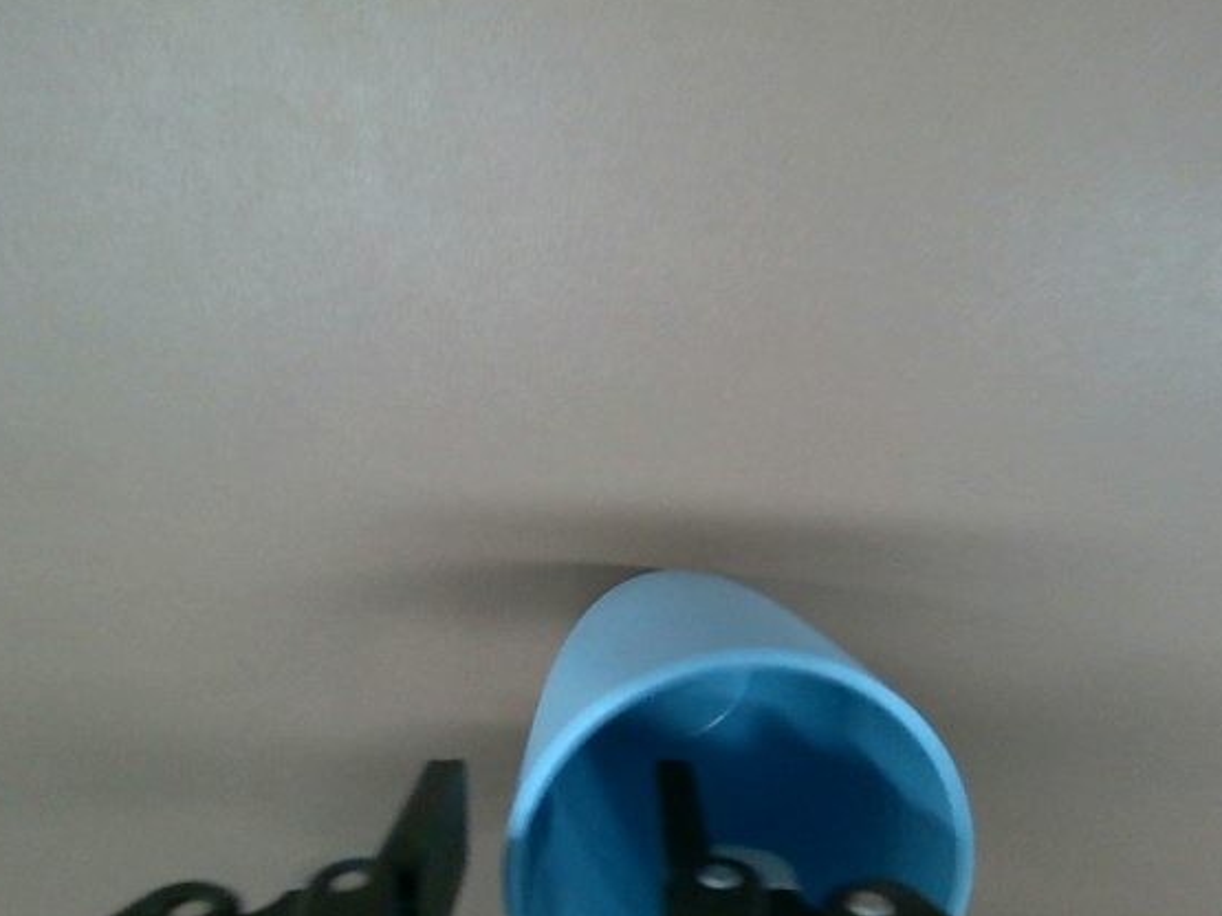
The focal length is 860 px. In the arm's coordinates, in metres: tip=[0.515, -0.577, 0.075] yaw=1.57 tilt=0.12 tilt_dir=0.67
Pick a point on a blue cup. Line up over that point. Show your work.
Blue cup: pixel (736, 831)
Going straight down, the gripper lands at: (556, 806)
Error right in the picture ≈ 0.043 m
Error up in the picture ≈ -0.029 m
Picture right, in the arm's axes = (cos(yaw), sin(yaw)) = (cos(1.57), sin(1.57)) = (0.001, 1.000)
Picture up, in the arm's axes = (-sin(yaw), cos(yaw)) = (-1.000, 0.001)
Move = error right · picture right + error up · picture up = 0.043 · (0.001, 1.000) + (-0.029) · (-1.000, 0.001) = (0.029, 0.043) m
Target = tip + move = (0.515, -0.577) + (0.029, 0.043) = (0.544, -0.534) m
Distance to move = √(0.029² + 0.043²) = 0.052 m
Lined up before the move (within 0.02 m)? 0.052 ≥ 0.02, so no
